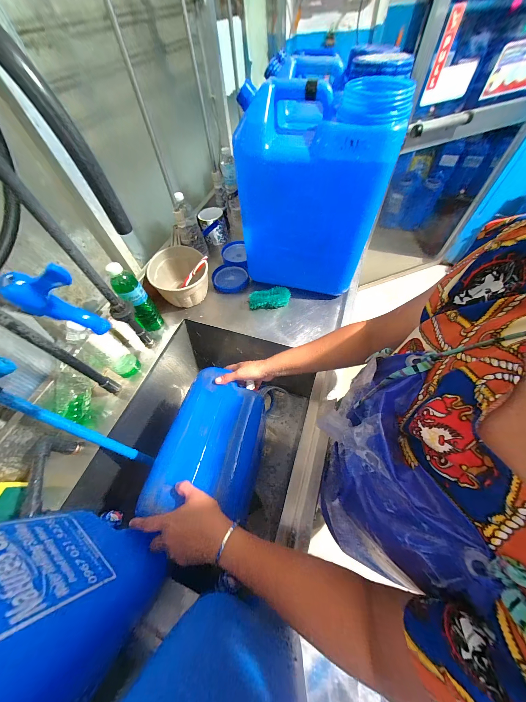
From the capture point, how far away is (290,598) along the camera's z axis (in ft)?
0.892

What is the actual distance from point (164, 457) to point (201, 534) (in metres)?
0.170

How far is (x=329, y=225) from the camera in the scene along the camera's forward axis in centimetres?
52.2

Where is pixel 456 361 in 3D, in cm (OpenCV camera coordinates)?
(17.6, 1.0, 20.7)

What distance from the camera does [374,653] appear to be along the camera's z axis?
0.751 feet

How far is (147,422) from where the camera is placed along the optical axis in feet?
1.992

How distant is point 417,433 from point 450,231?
238.9cm

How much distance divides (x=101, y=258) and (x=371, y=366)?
2.493ft

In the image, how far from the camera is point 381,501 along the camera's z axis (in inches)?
8.93

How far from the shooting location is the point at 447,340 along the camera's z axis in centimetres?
22.2

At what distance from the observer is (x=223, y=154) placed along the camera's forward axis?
0.845 meters

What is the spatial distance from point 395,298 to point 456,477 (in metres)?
2.145

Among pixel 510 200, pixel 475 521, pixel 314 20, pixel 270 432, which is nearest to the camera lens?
pixel 475 521

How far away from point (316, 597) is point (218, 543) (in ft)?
0.444

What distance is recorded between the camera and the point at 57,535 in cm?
27.0

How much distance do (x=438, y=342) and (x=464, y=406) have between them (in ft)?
0.239

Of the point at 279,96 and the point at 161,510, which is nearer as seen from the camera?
the point at 161,510

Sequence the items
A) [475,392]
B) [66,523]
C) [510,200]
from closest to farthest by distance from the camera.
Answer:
[475,392]
[66,523]
[510,200]

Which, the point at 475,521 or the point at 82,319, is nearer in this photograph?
the point at 475,521

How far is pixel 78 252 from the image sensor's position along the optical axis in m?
0.402

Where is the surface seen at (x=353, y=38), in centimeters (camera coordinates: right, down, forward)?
(45.0, -154.9, 112.4)

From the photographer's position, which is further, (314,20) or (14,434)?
(314,20)

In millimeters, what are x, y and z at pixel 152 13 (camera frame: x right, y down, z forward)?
(-423, -1287, 865)
